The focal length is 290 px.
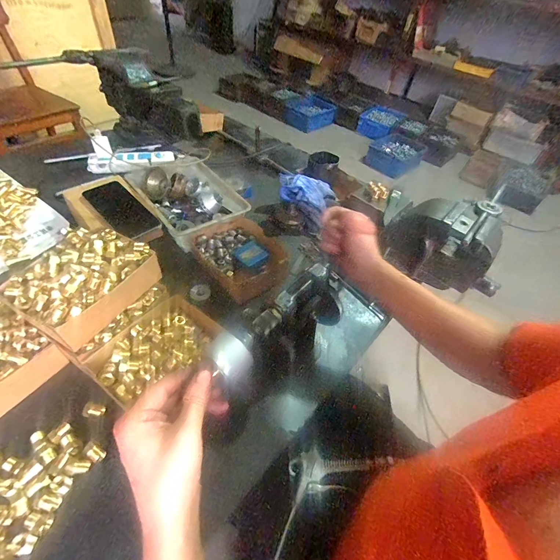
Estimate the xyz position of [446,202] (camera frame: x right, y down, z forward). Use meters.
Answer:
(0.330, -0.154, 0.584)

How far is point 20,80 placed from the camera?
1.391 metres

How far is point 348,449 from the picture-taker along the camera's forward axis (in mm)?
474

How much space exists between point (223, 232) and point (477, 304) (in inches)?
21.23

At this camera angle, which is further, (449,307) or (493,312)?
(493,312)

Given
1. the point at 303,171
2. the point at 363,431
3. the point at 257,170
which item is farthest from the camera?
the point at 257,170

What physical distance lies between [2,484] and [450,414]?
42.00 inches

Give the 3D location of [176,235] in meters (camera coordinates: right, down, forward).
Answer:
(-0.195, -0.084, 0.553)

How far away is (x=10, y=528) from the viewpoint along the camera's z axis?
306mm

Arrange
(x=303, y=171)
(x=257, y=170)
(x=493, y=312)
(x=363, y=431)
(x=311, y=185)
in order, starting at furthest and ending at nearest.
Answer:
(x=257, y=170) > (x=303, y=171) > (x=311, y=185) > (x=493, y=312) > (x=363, y=431)

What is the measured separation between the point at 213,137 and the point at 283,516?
993mm

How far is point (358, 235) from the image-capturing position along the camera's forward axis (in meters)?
0.394

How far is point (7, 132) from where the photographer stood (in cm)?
140.0

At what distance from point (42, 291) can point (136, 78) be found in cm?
74.6

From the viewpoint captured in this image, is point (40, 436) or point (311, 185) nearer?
point (40, 436)

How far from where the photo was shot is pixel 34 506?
31.5cm

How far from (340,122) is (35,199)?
2.540m

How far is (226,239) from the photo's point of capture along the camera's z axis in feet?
2.001

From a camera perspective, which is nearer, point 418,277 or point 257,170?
point 418,277

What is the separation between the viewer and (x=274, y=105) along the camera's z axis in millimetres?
2546

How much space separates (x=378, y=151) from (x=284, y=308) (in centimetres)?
257.7

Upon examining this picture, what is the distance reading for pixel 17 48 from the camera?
1.387 meters

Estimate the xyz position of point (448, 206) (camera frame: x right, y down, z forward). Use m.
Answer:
(0.334, -0.145, 0.584)
